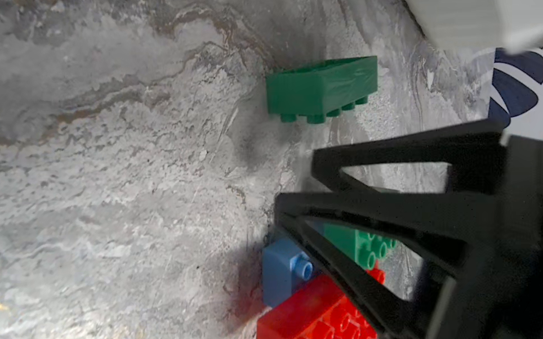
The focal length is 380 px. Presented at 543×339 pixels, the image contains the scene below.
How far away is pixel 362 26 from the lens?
28.3 cm

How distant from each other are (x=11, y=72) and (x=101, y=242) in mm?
63

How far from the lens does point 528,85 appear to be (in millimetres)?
690

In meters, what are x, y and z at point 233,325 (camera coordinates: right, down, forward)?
(-0.022, 0.076, 0.199)

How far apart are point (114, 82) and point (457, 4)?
276 millimetres

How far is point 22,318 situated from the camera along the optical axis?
110 mm

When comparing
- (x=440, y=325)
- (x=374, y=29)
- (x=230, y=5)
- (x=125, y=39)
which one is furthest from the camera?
(x=374, y=29)

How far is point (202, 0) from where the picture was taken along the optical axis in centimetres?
15.8

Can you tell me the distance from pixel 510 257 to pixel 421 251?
0.030 metres

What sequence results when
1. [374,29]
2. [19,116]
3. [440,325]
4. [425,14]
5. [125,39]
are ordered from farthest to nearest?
[425,14], [374,29], [440,325], [125,39], [19,116]

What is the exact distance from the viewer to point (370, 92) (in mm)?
229

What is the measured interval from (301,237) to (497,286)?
0.261ft

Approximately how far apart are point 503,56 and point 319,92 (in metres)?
0.632

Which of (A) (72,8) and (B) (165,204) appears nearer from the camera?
(A) (72,8)

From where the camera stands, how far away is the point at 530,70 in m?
0.688

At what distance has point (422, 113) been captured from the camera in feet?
1.334

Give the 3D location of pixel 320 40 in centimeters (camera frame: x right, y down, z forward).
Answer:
(2.7, -7.4, 24.0)

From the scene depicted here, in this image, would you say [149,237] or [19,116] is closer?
[19,116]

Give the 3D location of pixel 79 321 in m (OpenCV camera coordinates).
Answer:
(-0.070, 0.052, 0.126)

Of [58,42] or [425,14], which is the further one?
[425,14]

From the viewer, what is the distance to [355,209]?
170 millimetres

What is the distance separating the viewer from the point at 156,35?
0.463 feet

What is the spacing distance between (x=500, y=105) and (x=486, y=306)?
65.1cm
